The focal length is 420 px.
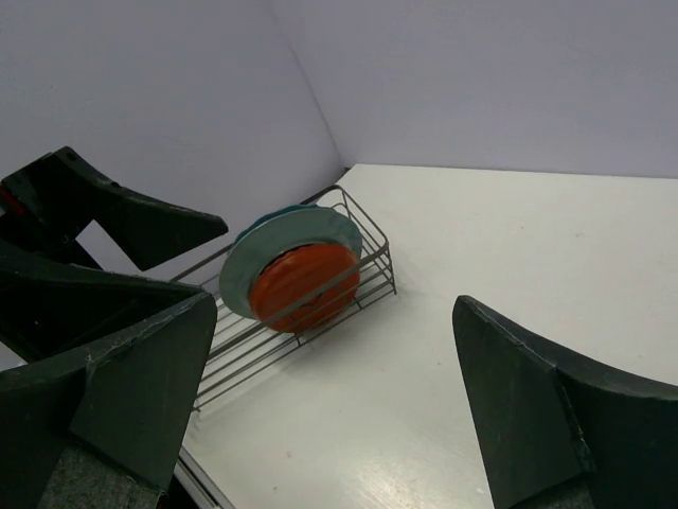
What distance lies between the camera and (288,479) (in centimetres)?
49.8

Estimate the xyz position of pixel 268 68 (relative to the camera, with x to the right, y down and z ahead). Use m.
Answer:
(-0.174, -0.399, 0.901)

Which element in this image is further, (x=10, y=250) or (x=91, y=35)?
(x=91, y=35)

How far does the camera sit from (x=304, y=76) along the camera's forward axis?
3.153 feet

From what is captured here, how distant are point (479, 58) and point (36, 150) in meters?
0.721

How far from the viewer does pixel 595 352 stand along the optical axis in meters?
0.464

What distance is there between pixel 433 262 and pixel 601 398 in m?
0.620

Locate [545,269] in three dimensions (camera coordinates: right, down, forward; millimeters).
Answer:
(273, 25, 574)

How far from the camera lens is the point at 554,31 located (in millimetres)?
570

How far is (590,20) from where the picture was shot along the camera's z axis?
1.761ft

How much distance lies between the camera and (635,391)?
65 mm

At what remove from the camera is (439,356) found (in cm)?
54.0

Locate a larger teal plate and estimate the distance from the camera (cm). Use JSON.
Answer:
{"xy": [242, 278], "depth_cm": 55.6}

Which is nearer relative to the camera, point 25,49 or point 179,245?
point 179,245

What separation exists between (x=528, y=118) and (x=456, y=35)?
178 millimetres

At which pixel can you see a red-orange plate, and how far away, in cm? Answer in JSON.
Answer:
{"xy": [305, 287], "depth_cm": 56.7}

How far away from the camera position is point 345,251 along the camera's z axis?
1.914ft

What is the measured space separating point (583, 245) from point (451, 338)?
229mm

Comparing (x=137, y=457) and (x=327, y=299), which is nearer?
(x=137, y=457)
